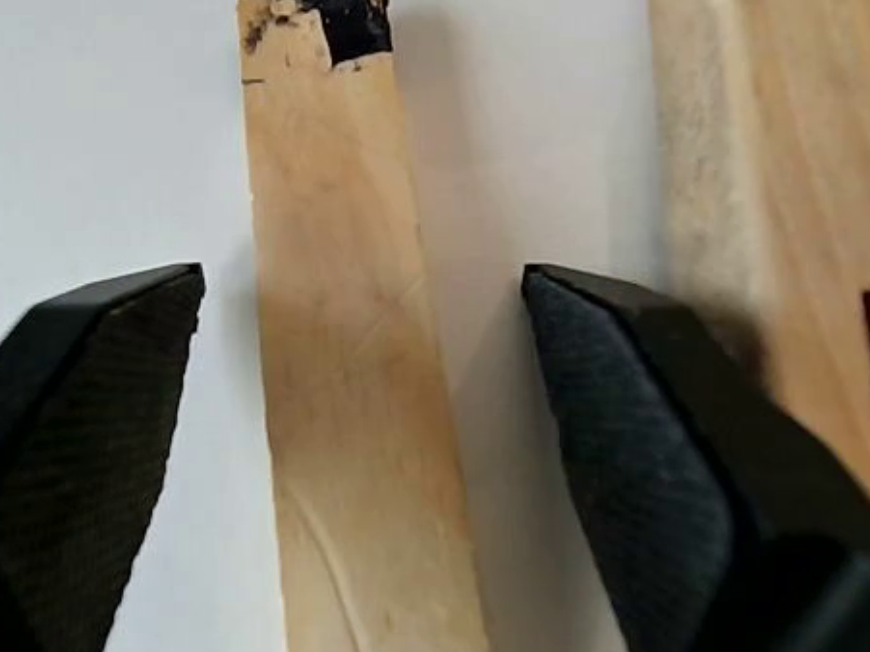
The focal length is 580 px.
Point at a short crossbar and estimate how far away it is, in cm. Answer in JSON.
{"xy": [338, 317], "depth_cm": 8.7}
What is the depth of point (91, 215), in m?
0.110
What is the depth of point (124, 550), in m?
0.072
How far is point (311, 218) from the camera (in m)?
0.091
